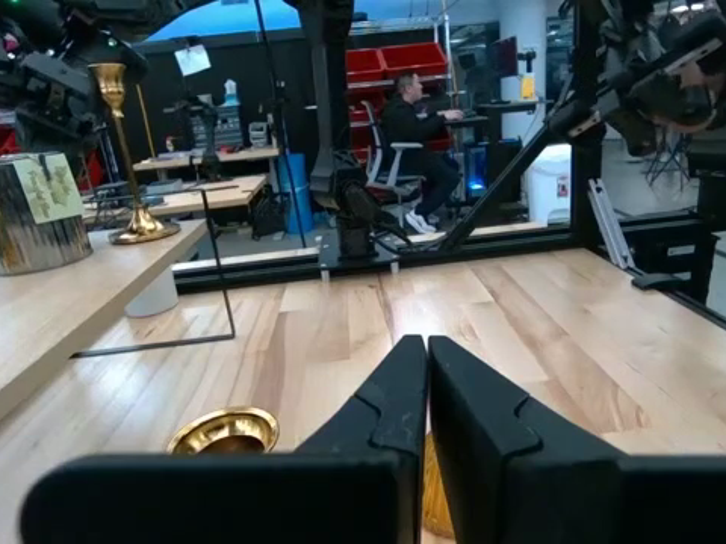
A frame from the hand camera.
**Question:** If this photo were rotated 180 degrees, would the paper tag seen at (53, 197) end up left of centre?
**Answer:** no

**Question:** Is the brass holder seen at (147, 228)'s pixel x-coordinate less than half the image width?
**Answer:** yes

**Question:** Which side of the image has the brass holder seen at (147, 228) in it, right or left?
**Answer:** left

